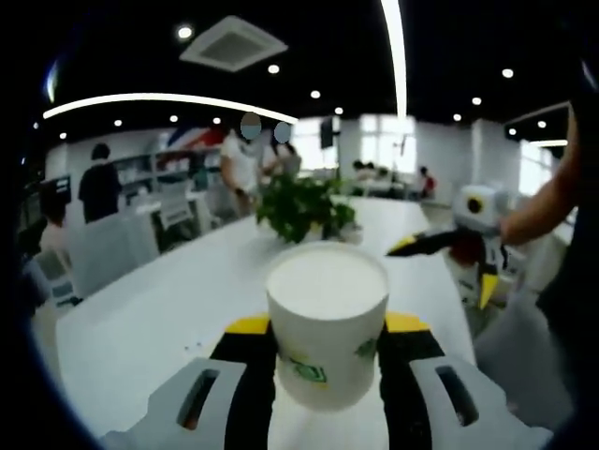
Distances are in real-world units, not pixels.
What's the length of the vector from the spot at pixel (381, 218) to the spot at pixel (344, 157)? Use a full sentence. A straight line from the spot at pixel (381, 218) to the spot at pixel (344, 157) would be 4.93 metres long.
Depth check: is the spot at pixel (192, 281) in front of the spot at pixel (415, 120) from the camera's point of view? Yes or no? yes
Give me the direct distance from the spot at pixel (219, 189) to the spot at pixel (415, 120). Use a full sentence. As the crow flies, the spot at pixel (219, 189) to the spot at pixel (415, 120) is 5.25 metres.
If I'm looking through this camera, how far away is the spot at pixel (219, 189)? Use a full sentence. From where the picture was taken, the spot at pixel (219, 189) is about 2.83 metres away.
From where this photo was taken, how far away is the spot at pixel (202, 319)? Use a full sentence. The spot at pixel (202, 319) is at a depth of 0.42 metres.
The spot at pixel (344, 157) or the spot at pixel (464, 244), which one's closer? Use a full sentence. Comparing how far the spot at pixel (464, 244) and the spot at pixel (344, 157) are from the camera, the nearer is the spot at pixel (464, 244).
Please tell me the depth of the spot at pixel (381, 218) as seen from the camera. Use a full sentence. From where the picture was taken, the spot at pixel (381, 218) is about 1.26 metres away.
